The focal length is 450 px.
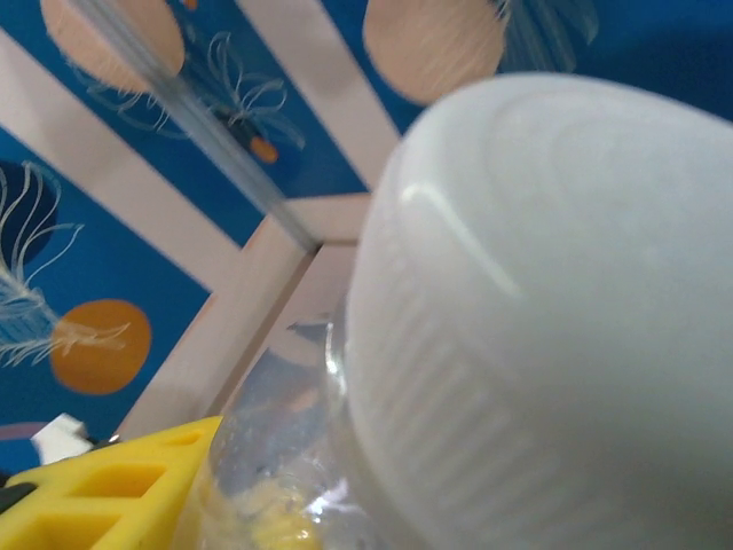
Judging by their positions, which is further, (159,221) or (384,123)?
(159,221)

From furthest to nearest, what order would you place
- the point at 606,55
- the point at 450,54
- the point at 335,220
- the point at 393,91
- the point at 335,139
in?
the point at 335,220 > the point at 335,139 > the point at 393,91 > the point at 450,54 > the point at 606,55

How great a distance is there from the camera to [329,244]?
1.031 m

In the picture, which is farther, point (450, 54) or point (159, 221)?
point (159, 221)

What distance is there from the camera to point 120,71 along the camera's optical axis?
0.749 metres

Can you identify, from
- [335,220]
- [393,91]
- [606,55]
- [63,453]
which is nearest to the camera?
[63,453]

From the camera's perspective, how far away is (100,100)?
73.0 centimetres

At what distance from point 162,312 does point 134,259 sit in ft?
0.360

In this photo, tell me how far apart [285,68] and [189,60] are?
0.657 ft

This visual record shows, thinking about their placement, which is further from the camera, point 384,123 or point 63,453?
point 384,123

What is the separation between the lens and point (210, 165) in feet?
2.902

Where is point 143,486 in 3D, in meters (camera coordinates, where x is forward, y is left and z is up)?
(0.073, 0.036, -0.035)

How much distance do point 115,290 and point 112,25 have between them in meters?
0.430

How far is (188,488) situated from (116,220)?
0.811m

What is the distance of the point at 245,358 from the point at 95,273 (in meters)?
0.340

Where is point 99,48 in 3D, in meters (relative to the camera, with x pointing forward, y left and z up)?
(0.724, 0.431, 0.368)

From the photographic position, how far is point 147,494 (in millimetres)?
63

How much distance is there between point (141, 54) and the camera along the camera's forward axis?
2.457ft

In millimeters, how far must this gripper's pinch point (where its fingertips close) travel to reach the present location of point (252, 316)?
924

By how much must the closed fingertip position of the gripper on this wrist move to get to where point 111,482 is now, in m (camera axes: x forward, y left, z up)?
(-0.023, 0.041, 0.001)

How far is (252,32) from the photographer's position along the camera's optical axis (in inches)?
24.91

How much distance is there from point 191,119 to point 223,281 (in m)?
0.317

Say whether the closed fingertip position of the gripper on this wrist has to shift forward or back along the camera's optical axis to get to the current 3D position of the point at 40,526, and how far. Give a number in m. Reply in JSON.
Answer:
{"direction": "back", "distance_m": 0.037}

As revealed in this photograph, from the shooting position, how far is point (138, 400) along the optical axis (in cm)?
80.8

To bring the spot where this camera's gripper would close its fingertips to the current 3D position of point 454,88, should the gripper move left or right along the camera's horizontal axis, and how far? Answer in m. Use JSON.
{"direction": "right", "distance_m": 0.111}

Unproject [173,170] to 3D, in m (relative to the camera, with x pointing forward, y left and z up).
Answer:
(0.829, 0.353, 0.194)

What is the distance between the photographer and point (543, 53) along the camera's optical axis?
0.471m
